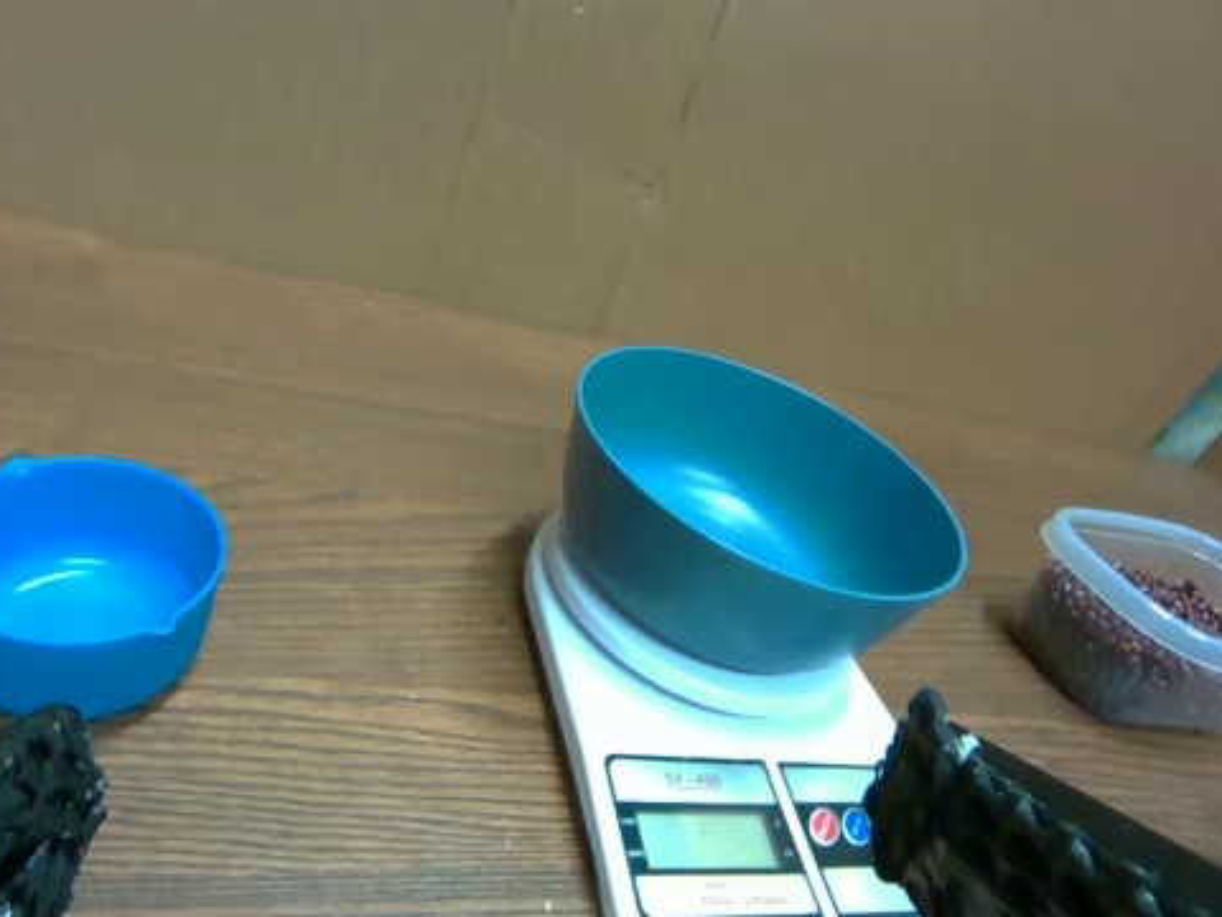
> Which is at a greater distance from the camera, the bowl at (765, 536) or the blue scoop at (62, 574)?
the bowl
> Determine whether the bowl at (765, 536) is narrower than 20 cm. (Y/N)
Y
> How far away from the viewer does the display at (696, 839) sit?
27.6 cm
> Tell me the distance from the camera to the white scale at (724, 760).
30.3 cm
